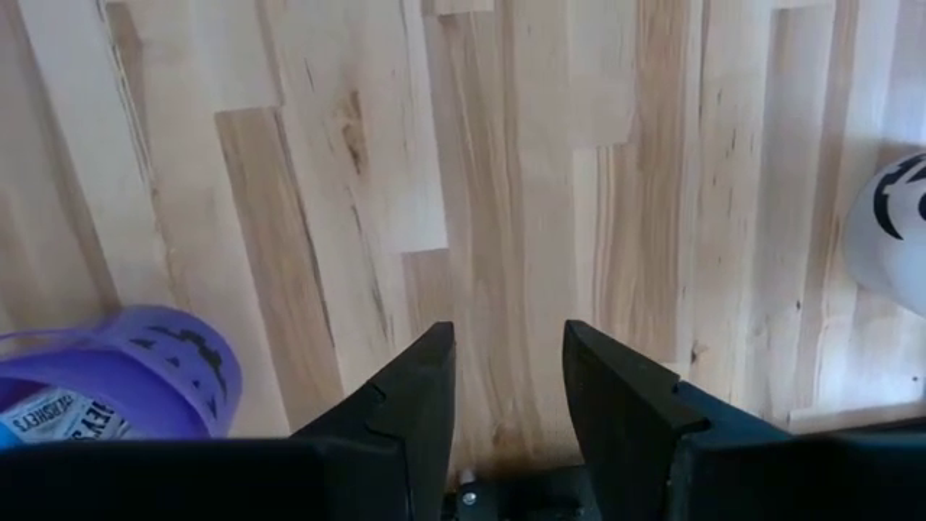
Would pushing the white cup @ x=886, y=225 to the left, as seen from the camera, move it toward the purple cup @ x=149, y=362? yes
If this photo is mirrored horizontally, which side of the white cup @ x=886, y=225 will the purple cup @ x=149, y=362 be on, right or left? right
When a scanner sweeps this picture from top to bottom, does it reach the white cup @ x=886, y=225 earlier than the purple cup @ x=149, y=362? yes
